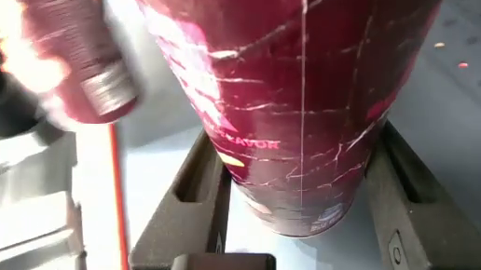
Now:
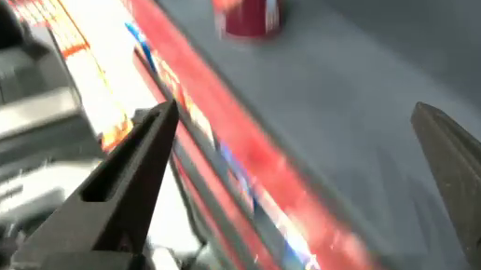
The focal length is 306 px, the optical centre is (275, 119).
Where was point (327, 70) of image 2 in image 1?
out of view
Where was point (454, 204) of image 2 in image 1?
on the gripper
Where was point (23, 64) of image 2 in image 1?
[33, 152]
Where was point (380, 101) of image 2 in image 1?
out of view
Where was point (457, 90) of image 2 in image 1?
out of view
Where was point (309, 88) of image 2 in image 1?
out of view
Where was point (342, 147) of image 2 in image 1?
out of view
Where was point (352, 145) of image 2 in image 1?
out of view
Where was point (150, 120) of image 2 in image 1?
on the gripper
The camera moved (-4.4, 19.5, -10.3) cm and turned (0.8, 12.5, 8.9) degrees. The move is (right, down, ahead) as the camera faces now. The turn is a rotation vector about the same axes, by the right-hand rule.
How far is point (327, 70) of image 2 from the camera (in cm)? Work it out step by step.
In image 1: out of view, so can't triangulate
Depth: about 26.0 cm
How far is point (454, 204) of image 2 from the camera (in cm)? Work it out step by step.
In image 1: it moves with the camera, so can't triangulate
Depth: about 9.4 cm
